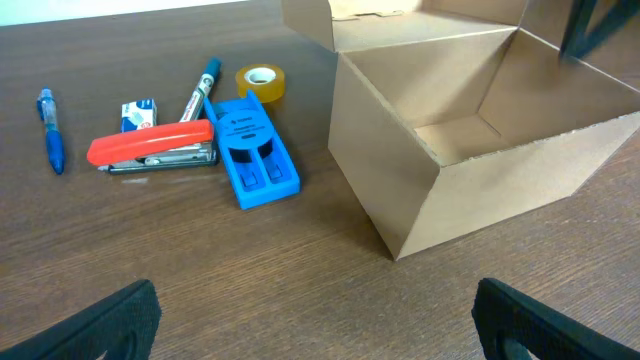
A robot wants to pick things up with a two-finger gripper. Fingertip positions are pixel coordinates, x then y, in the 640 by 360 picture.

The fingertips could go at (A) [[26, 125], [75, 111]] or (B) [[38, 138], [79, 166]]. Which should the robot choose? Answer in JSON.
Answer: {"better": "A", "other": "slips"}

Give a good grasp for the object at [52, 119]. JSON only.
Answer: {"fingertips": [[36, 135], [73, 125]]}

